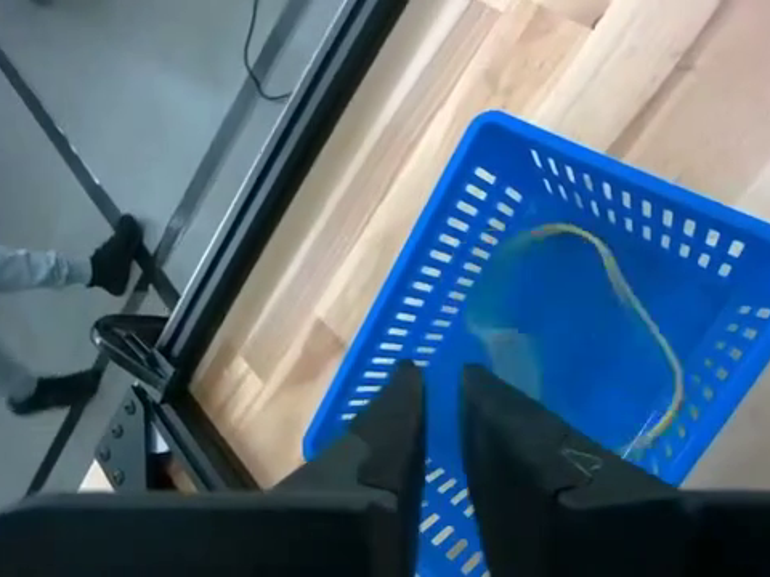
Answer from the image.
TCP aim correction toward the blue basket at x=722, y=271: 9.9 cm right, 0.3 cm up
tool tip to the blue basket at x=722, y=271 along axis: 6.8 cm
